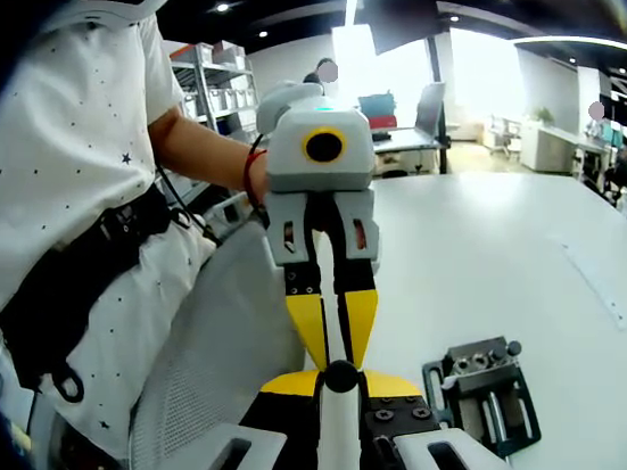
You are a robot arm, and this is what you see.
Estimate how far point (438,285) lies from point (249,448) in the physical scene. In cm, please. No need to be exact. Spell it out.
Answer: forty centimetres
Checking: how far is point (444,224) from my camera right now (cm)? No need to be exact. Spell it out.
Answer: fifty-one centimetres
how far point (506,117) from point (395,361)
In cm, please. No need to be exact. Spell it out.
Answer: four hundred thirty-seven centimetres
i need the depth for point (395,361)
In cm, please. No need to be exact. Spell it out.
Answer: twenty-seven centimetres
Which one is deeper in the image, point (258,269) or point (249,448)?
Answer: point (258,269)
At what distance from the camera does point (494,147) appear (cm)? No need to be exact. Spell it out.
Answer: three hundred four centimetres
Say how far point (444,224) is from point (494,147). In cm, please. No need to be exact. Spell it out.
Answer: three hundred ninety-eight centimetres
